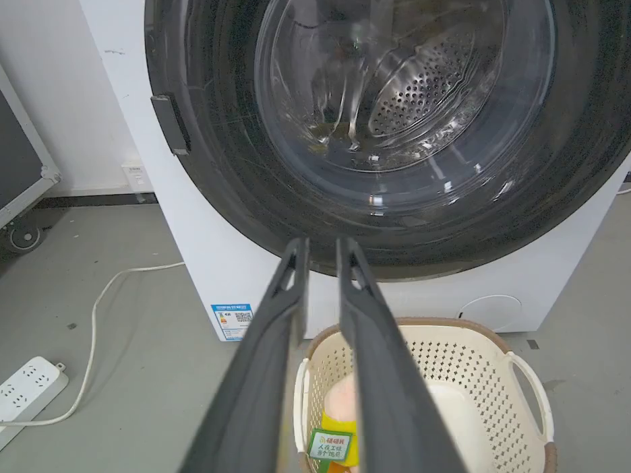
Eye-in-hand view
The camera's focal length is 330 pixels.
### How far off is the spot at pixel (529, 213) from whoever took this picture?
approximately 37.6 centimetres

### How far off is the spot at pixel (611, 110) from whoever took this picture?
approximately 29.6 centimetres

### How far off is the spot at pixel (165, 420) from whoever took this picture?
approximately 58.1 centimetres

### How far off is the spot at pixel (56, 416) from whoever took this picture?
approximately 60.5 centimetres

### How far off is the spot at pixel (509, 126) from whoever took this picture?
approximately 37.2 centimetres

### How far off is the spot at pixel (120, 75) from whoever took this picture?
approximately 34.1 centimetres

